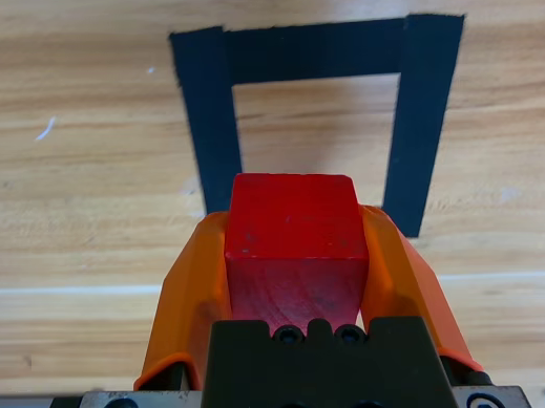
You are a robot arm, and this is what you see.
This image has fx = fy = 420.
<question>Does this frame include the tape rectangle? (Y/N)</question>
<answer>Y</answer>
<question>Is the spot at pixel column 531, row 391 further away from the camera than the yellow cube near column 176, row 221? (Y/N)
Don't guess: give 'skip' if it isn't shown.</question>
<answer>skip</answer>
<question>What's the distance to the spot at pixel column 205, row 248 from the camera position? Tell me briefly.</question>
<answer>Roughly 115 millimetres from the viewpoint.</answer>
